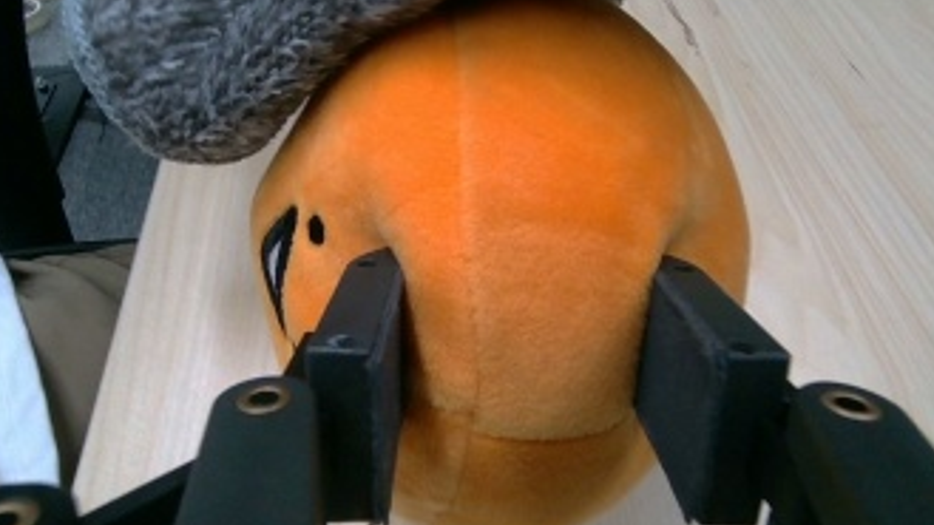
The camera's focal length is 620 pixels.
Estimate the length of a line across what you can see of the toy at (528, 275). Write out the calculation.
True size ~ 6.9 cm
Endpoints: (358, 61), (632, 406)
Size in the image = sqrt((632 - 358)**2 + (406 - 61)**2) = 441 px
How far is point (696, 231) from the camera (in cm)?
10.9
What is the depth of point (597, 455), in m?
0.093
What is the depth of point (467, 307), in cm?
8.4
